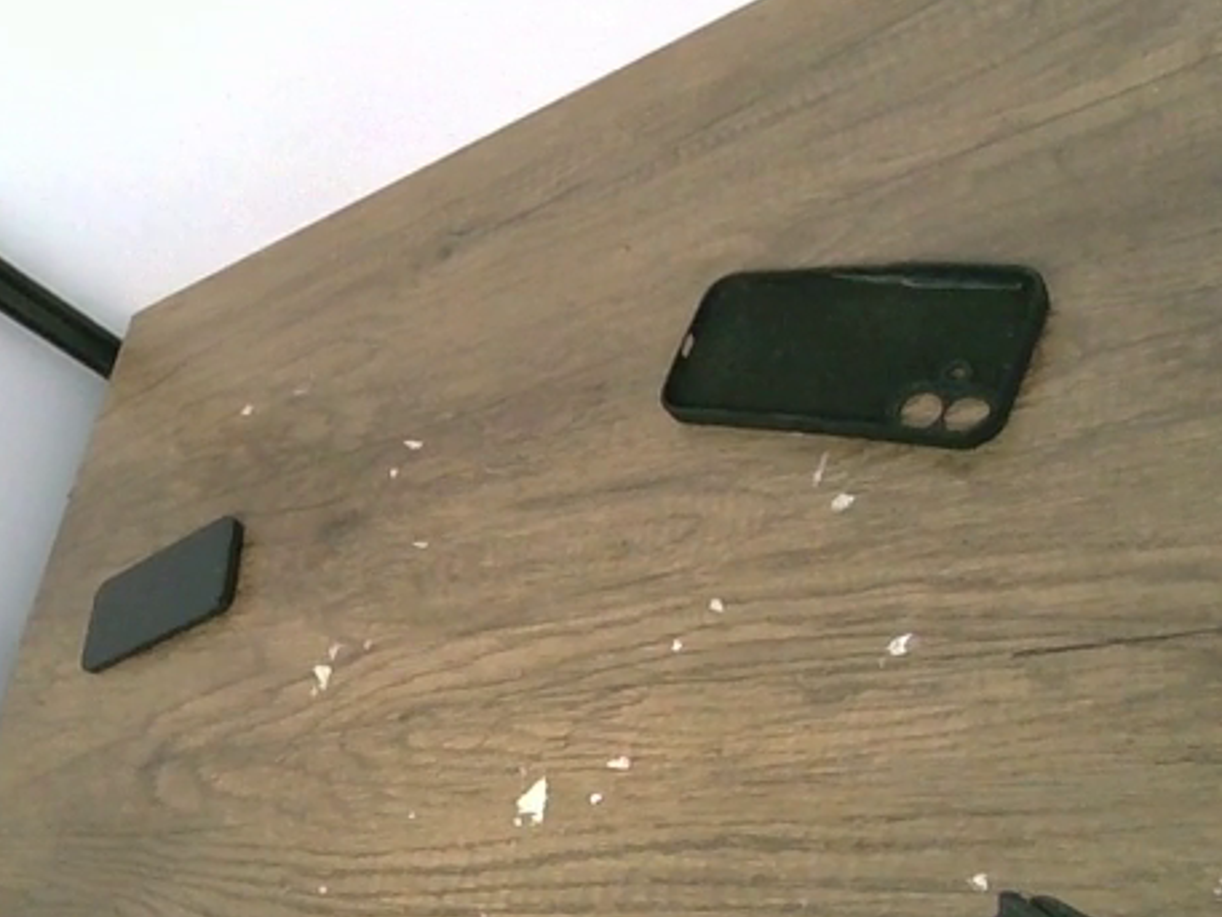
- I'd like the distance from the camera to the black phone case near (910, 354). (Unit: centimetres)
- 40.9 centimetres
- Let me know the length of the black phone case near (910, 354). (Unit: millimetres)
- 151 millimetres
